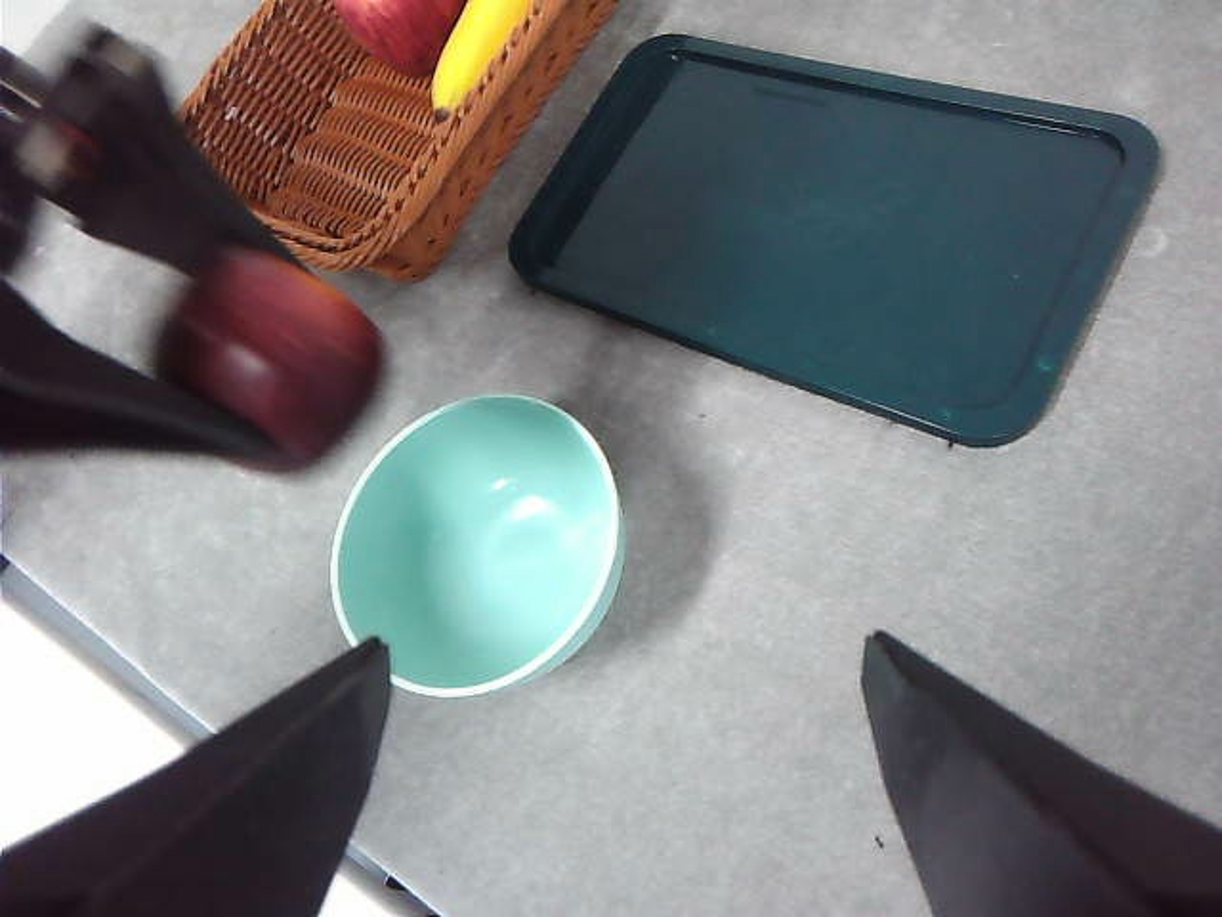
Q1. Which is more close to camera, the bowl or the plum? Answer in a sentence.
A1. The plum is in front.

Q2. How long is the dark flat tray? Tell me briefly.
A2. Somewhere around 270 mm.

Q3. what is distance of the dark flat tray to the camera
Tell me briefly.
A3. Roughly 392 mm.

